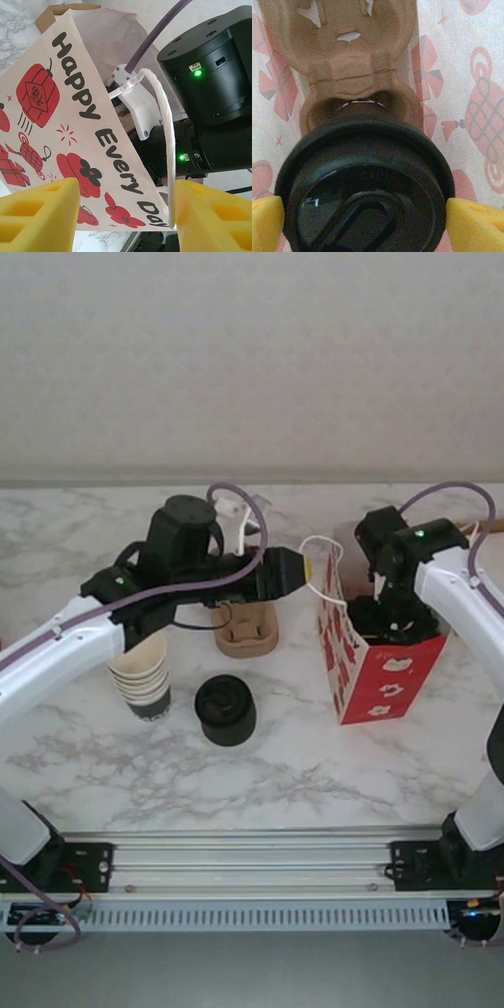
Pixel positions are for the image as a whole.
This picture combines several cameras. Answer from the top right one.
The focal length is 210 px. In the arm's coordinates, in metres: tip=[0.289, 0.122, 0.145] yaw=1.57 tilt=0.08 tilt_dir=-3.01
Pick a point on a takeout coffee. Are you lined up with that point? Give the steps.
Takeout coffee: at (366, 194)
Spot straight below the gripper: (364, 207)
Gap right in the picture ≈ 0.000 m
Gap up in the picture ≈ 0.017 m
Picture right, in the arm's axes = (cos(yaw), sin(yaw)) = (cos(1.57), sin(1.57)) = (0.001, 1.000)
Picture up, in the arm's axes = (-sin(yaw), cos(yaw)) = (-1.000, 0.001)
Move = gap right × picture right + gap up × picture up = 0.000 × (0.001, 1.000) + 0.017 × (-1.000, 0.001) = (-0.017, 0.000) m
Target = tip + move = (0.289, 0.122) + (-0.017, 0.000) = (0.272, 0.122) m
Length of the move = √((-0.017)² + 0.000²) = 0.017 m
Lined up (within 0.02 m)? 0.017 < 0.02, so yes
